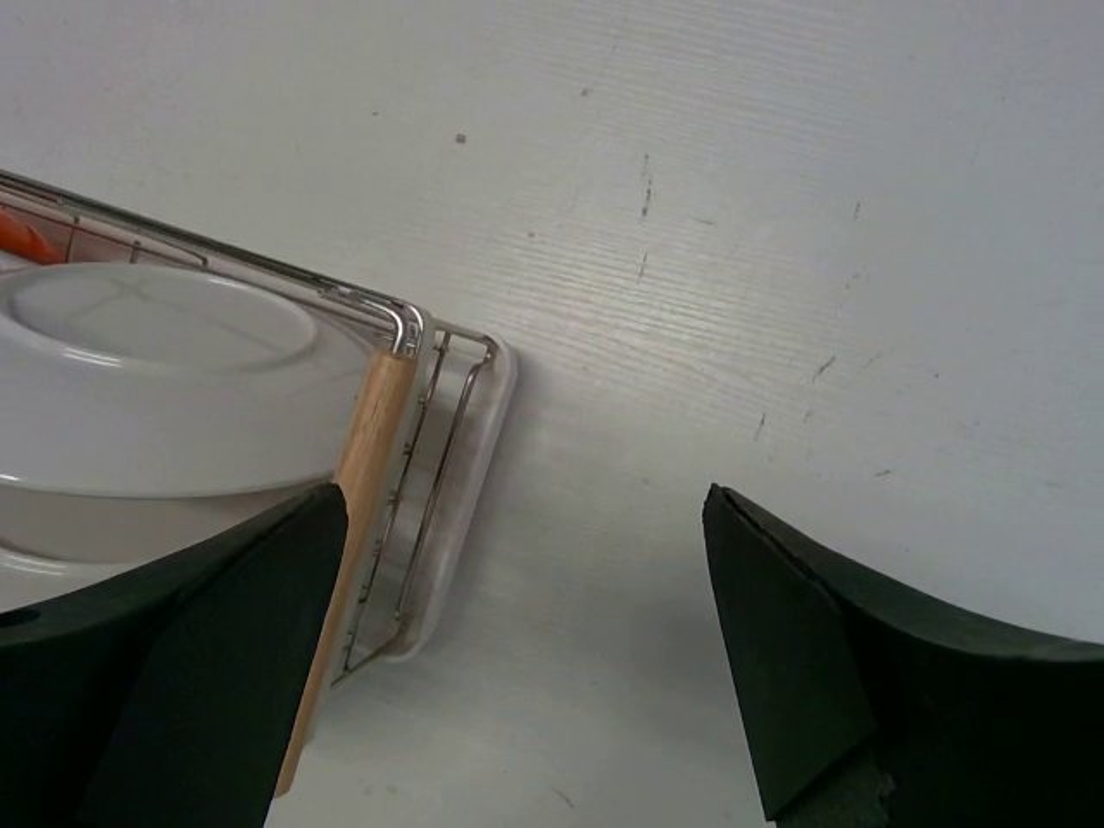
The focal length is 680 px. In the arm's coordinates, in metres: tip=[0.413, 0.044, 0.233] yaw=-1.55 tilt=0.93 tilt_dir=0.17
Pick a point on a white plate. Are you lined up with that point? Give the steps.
White plate: at (156, 380)
Spot straight below the gripper: (625, 466)
Offset right in the image ≈ -0.134 m
Offset up in the image ≈ 0.032 m
Image right, in the arm's axes = (cos(yaw), sin(yaw)) = (cos(-1.55), sin(-1.55)) = (0.021, -1.000)
Image up, in the arm's axes = (-sin(yaw), cos(yaw)) = (1.000, 0.021)
Move = offset right × image right + offset up × image up = -0.134 × (0.021, -1.000) + 0.032 × (1.000, 0.021) = (0.029, 0.135) m
Target = tip + move = (0.413, 0.044) + (0.029, 0.135) = (0.442, 0.179) m
Distance to move = √(0.029² + 0.135²) = 0.138 m
Lined up (within 0.02 m)? 0.138 ≥ 0.02, so no
